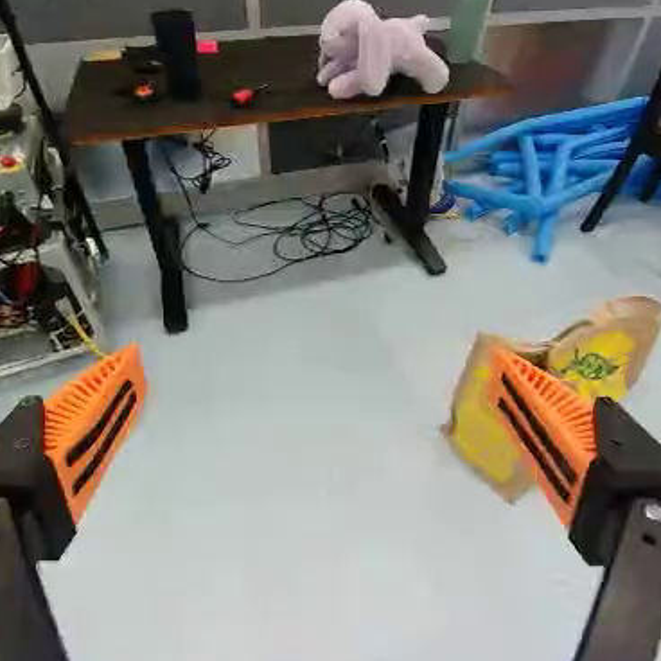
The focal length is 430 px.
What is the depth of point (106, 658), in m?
0.745
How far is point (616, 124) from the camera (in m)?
2.018
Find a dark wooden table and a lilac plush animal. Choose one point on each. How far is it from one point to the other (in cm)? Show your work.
Dark wooden table: at (114, 110), depth ≈ 95.7 cm
Lilac plush animal: at (383, 51), depth ≈ 93.9 cm
Offset across the image ≈ 61.4 cm
Depth offset = 95.7 - 93.9 = 1.8 cm
Straight-line distance = √(offset across the image² + depth offset²) = √(61.4² + 1.8²) = 61.4 cm
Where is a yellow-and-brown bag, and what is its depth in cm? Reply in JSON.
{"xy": [613, 358], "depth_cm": 100.9}
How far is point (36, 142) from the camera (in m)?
1.082
